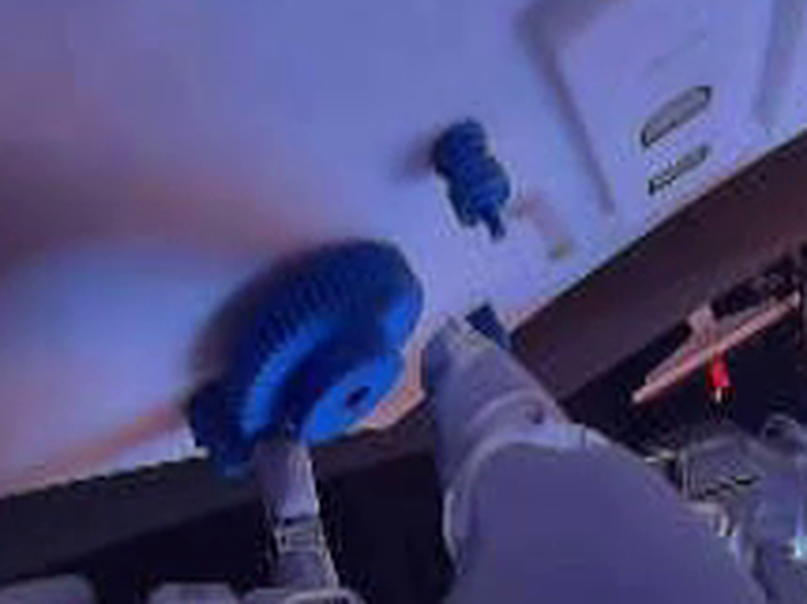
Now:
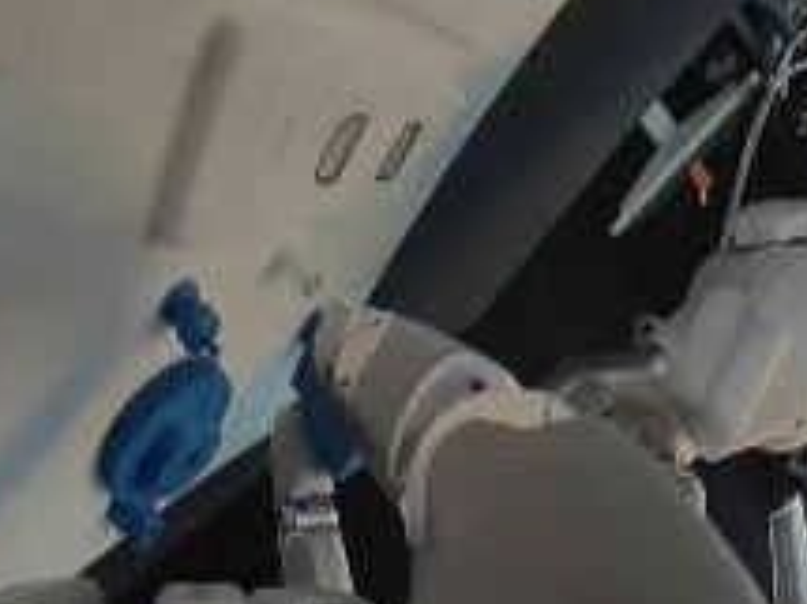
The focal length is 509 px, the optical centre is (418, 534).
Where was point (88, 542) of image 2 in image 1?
[143, 440]
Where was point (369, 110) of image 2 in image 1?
[713, 94]
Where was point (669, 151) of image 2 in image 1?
[699, 345]
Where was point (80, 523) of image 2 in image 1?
[155, 401]
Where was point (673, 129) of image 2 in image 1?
[710, 326]
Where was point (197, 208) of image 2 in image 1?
[605, 31]
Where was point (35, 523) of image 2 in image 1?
[115, 347]
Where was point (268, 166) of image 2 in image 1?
[650, 65]
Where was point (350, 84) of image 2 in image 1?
[727, 55]
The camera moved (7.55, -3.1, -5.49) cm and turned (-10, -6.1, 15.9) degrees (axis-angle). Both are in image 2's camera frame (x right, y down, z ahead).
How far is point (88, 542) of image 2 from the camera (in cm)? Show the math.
In image 1: (143, 440)
Lens distortion: too large to triangulate
Depth by eye ≈ 21.3 cm
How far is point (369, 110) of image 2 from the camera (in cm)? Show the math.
In image 1: (713, 94)
Lens distortion: too large to triangulate
Depth by eye ≈ 13.9 cm
